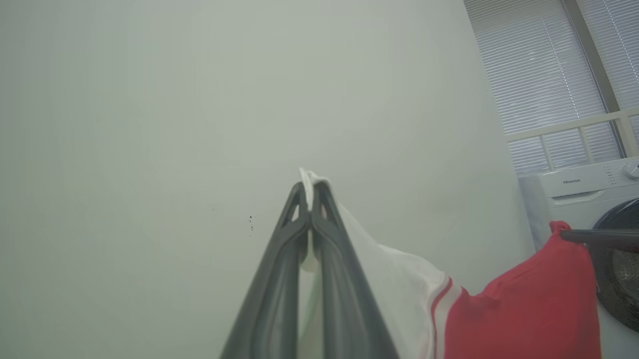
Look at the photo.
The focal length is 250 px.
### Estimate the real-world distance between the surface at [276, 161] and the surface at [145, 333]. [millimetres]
approx 463 mm

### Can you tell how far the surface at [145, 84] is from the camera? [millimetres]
584 mm from the camera.

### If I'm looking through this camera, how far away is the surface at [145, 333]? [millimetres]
Estimated at 473 mm.

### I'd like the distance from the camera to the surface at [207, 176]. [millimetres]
The surface at [207, 176] sits about 586 mm away.

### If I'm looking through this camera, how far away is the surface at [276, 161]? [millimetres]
Looks like 641 mm.

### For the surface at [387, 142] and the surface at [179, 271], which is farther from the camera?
the surface at [387, 142]

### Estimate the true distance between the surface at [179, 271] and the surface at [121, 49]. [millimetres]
The distance is about 556 mm.

